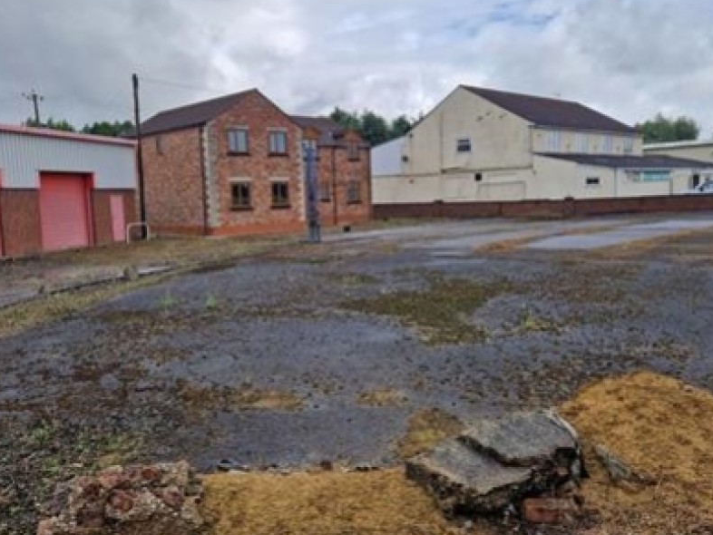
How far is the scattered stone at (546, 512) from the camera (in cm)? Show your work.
Opposite edges: (521, 511), (578, 510)
Real size ≈ 27.8 cm
Size in the image = √((578 - 521)² + (511 - 510)²) = 57 px
Focal length ≈ 620 px
Depth = focal length × real size / size in the image = 620 × 27.8 / 57 = 302.4 cm
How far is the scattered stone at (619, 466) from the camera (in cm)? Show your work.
Opposite edges: (595, 447), (646, 483)
Real size ≈ 34.5 cm
Size in the image = √((646 - 595)² + (483 - 447)²) = 62 px
Depth = focal length × real size / size in the image = 620 × 34.5 / 62 = 345.0 cm
